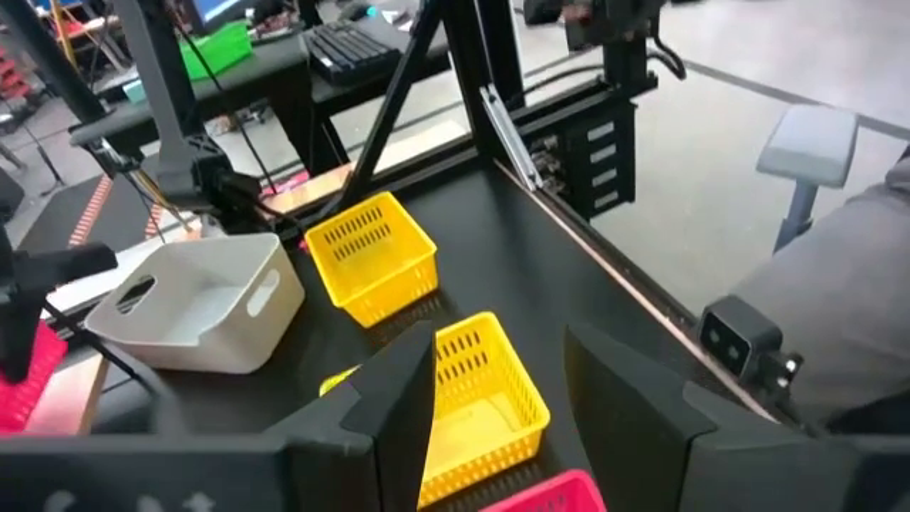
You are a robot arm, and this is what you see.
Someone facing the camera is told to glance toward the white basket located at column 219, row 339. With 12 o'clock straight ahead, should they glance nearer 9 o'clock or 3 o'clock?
3 o'clock

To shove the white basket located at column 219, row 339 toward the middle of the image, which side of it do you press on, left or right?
left

